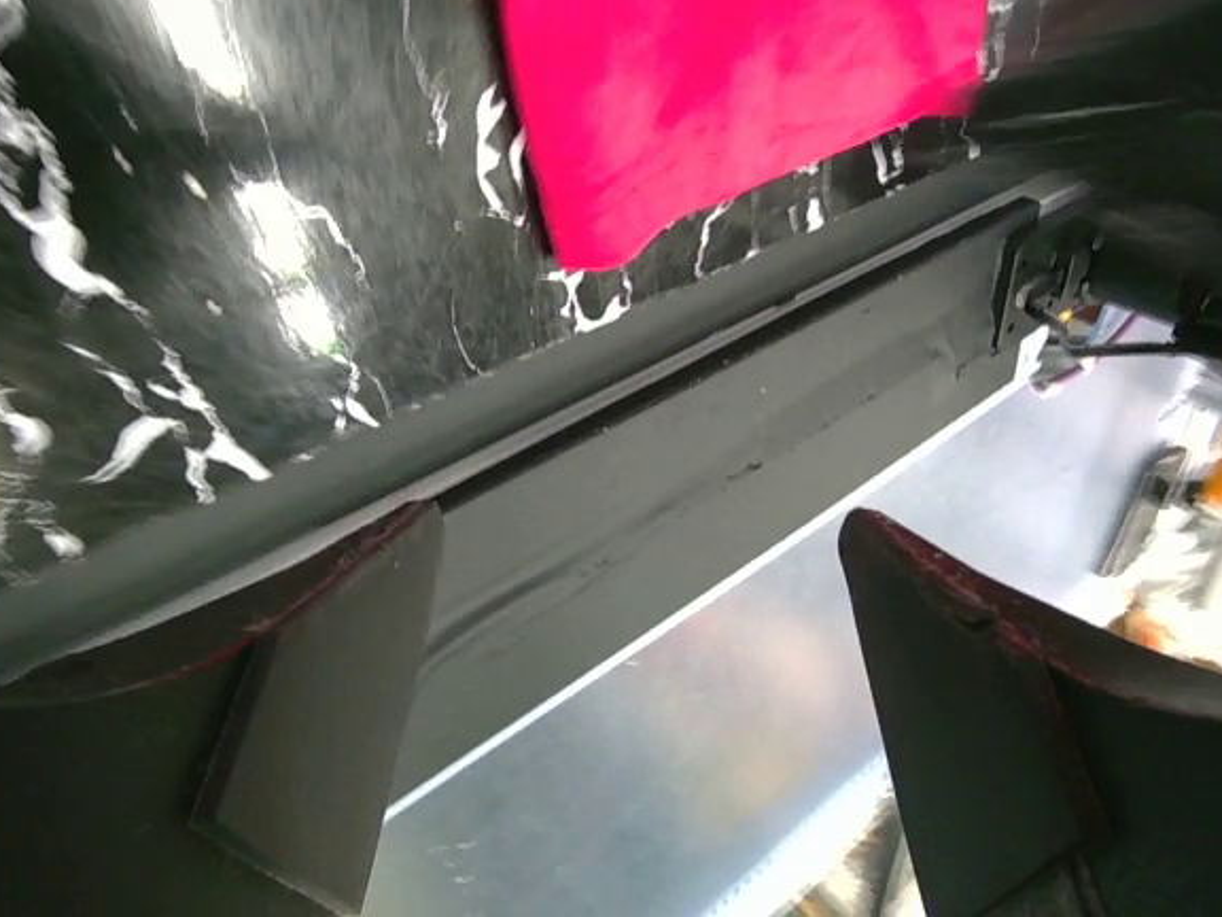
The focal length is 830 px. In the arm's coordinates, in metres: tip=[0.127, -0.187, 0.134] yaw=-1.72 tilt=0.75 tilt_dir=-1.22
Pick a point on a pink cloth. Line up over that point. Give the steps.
Pink cloth: pixel (703, 47)
Going straight down, the gripper lands at: (370, 307)
Offset right in the image ≈ 0.111 m
Offset up in the image ≈ 0.062 m
Image right, in the arm's axes = (cos(yaw), sin(yaw)) = (cos(-1.72), sin(-1.72)) = (-0.149, -0.989)
Image up, in the arm's axes = (-sin(yaw), cos(yaw)) = (0.989, -0.149)
Move = offset right * image right + offset up * image up = 0.111 * (-0.149, -0.989) + 0.062 * (0.989, -0.149) = (0.045, -0.119) m
Goal = tip + move = (0.127, -0.187) + (0.045, -0.119) = (0.172, -0.306) m
Length of the move = sqrt(0.045^2 + (-0.119)^2) = 0.127 m
Lined up before moving (within 0.02 m)? 0.127 >= 0.02, so no
